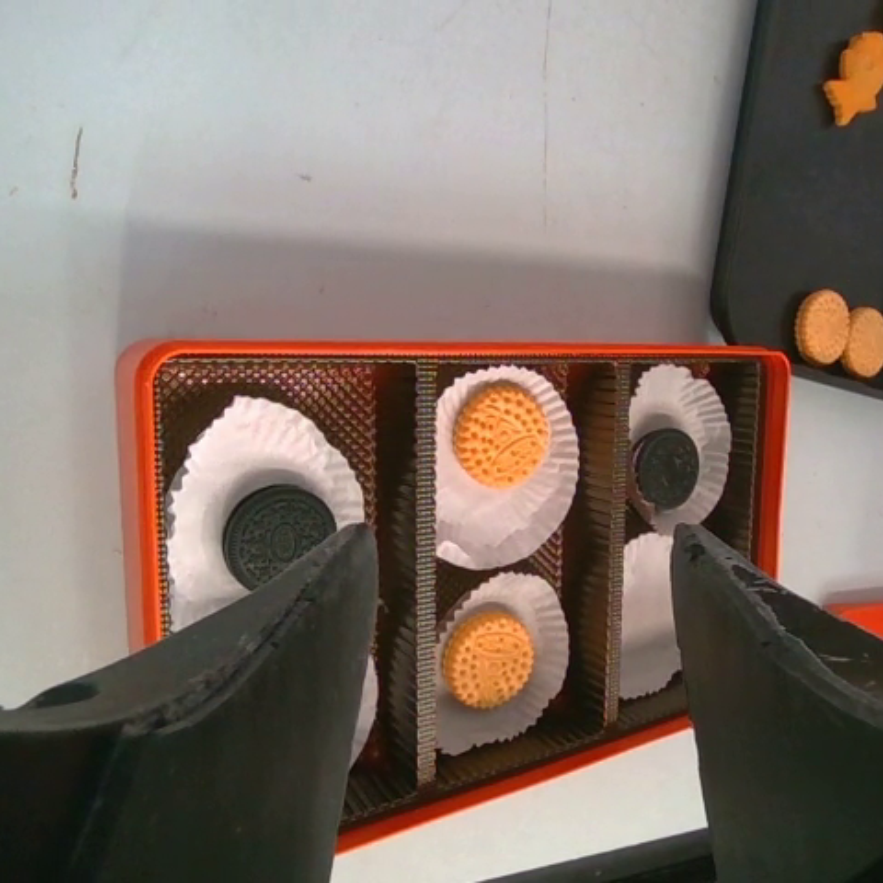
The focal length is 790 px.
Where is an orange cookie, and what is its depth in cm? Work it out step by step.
Location: (484, 666)
Edges: (487, 613), (487, 709)
Size in the image = 709 - 613 = 96 px
Real size ≈ 4.8 cm
Distance = focal length × real size / size in the image = 790 × 4.8 / 96 = 39.5 cm
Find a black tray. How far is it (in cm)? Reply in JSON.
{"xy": [848, 197], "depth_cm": 52.9}
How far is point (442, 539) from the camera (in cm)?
36.8
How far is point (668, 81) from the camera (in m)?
0.43
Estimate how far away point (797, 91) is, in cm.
48.8
